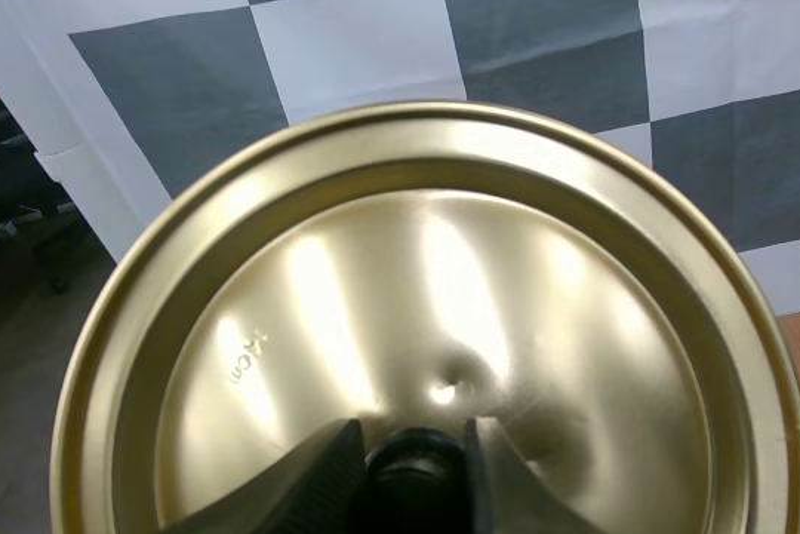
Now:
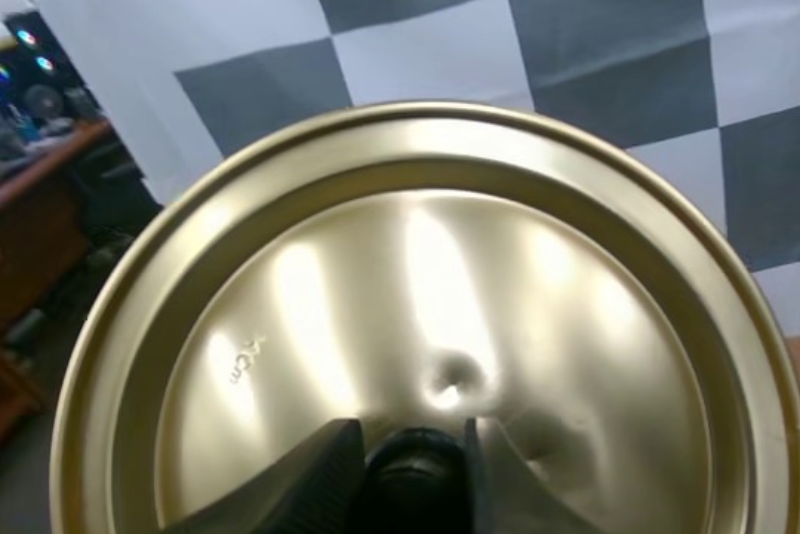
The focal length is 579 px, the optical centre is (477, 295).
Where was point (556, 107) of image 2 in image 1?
[488, 95]
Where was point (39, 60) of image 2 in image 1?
out of view
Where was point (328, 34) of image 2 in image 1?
[246, 4]
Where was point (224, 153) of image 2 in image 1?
[130, 128]
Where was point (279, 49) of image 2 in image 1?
[191, 17]
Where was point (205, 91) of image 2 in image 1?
[106, 58]
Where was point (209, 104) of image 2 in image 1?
[112, 73]
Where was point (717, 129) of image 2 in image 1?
[649, 124]
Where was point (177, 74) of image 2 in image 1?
[72, 37]
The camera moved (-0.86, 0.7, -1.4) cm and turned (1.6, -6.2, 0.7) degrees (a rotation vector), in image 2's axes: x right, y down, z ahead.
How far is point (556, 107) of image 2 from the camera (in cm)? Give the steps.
Match in image 1: (488, 95)
Lens distortion: small
Without the rotation = (488, 95) rotated by (-1.6, 6.2, -0.7) degrees = (548, 111)
Shift in x = 548 − 556 = -8 px, too small to triangulate
Depth by eye ≈ 51.5 cm
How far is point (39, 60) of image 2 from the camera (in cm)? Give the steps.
Match in image 1: out of view, so can't triangulate
Depth by eye ≈ 293.2 cm
